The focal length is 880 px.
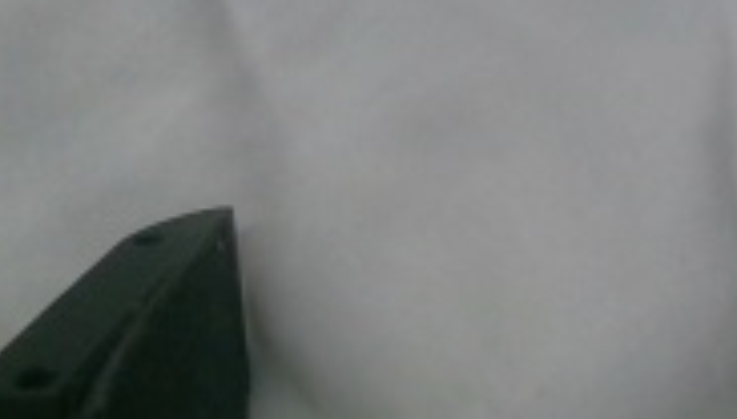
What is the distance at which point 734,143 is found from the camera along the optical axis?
0.112 m

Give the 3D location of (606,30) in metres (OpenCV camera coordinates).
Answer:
(0.034, -0.025, 0.120)

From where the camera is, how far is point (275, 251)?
0.378ft

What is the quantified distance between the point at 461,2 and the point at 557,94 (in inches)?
0.80

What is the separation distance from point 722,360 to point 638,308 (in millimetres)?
12

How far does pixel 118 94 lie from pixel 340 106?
31 millimetres

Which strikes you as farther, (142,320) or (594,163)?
(594,163)

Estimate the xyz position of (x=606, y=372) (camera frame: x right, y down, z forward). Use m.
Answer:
(0.029, 0.020, 0.104)

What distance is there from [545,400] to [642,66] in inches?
1.89

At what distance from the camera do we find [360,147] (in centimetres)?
11.9

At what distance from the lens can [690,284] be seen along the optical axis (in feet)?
0.347

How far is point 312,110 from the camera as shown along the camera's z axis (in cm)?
12.2

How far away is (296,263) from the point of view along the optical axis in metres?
0.114

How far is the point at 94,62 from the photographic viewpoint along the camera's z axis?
12.8 cm

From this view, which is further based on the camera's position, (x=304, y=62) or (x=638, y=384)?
(x=304, y=62)

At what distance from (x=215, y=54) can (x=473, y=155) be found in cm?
4.0

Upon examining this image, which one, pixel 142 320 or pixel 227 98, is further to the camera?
pixel 227 98

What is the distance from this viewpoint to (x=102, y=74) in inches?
5.02

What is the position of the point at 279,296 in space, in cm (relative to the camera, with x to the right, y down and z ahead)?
(-1.1, 1.1, 11.3)

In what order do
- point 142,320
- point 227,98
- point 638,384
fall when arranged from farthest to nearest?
point 227,98, point 638,384, point 142,320

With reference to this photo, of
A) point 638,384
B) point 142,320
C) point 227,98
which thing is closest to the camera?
point 142,320

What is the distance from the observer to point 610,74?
11.8 centimetres

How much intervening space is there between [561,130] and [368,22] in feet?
0.106
